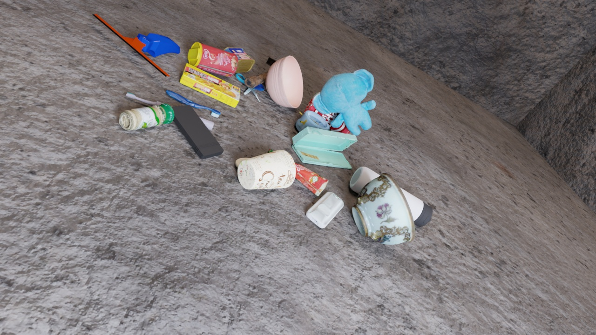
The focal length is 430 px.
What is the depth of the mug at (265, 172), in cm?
88.2
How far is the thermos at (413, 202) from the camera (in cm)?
110.9
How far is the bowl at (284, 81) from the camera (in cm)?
124.3
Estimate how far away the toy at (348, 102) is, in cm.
121.4
